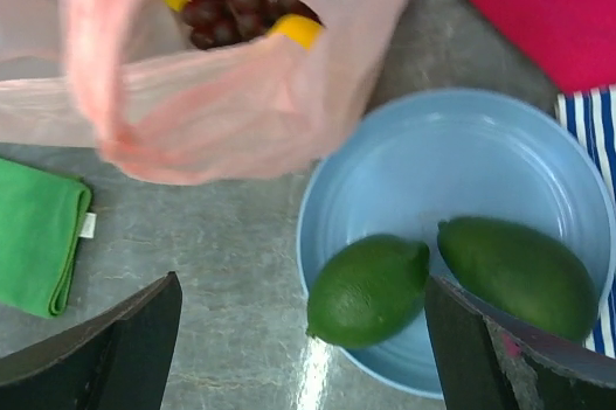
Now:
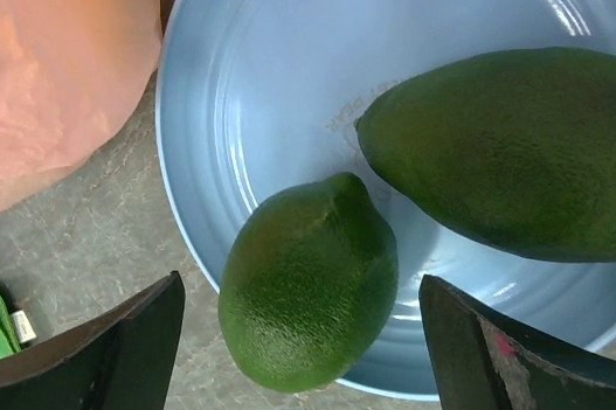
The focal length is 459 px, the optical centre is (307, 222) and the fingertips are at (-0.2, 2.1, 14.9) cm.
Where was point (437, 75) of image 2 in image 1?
[498, 223]
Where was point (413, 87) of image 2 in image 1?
[484, 222]
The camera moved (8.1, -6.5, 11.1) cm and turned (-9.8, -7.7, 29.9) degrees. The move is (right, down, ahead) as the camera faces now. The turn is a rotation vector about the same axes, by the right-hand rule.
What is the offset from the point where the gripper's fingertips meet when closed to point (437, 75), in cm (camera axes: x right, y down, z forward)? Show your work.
Match in image 1: (498, 223)
Lens distortion: small
With the camera's turn undone = (498, 223) rotated by (9.8, 7.7, -29.9) degrees = (531, 22)
Disparity in x = 531 - 437 = 94 px
Pixels from centre = 531 - 307 = 224 px
Depth = (focal length · move right - pixels from centre · move ahead) / disparity = (459 · 8.1 - 224 · 11.1) / 94 = (3717.9 - 2486.4) / 94 = 1231.5 / 94 = 13.1 cm
Right of the camera = (x - centre x) · depth / focal length = (437 - 307) · 13.1 / 459 = 3.7 cm
Down from the camera = (y - centre y) · depth / focal length = (75 - 222) · 13.1 / 459 = -4.2 cm
Offset = (right, down, depth) - fingertips = (3.7, -4.2, 13.1) - (-0.2, 2.1, 14.9) = (3.9, -6.3, -1.8) cm
Between the fingers? no
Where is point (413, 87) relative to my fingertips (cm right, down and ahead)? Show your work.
Match in image 1: (484, 222)
Lens distortion: small
With the camera's turn undone = (484, 222) rotated by (9.8, 7.7, -29.9) degrees = (516, 29)
Disparity in x = 516 - 413 = 103 px
Pixels from centre = 516 - 307 = 209 px
Depth = (focal length · move right - pixels from centre · move ahead) / disparity = (459 · 8.1 - 209 · 11.1) / 103 = (3717.9 - 2319.9) / 103 = 1398 / 103 = 13.6 cm
Right of the camera = (x - centre x) · depth / focal length = (413 - 307) · 13.6 / 459 = 3.1 cm
Down from the camera = (y - centre y) · depth / focal length = (87 - 222) · 13.6 / 459 = -4.0 cm
Offset = (right, down, depth) - fingertips = (3.1, -4.0, 13.6) - (-0.2, 2.1, 14.9) = (3.3, -6.1, -1.3) cm
Between the fingers? no
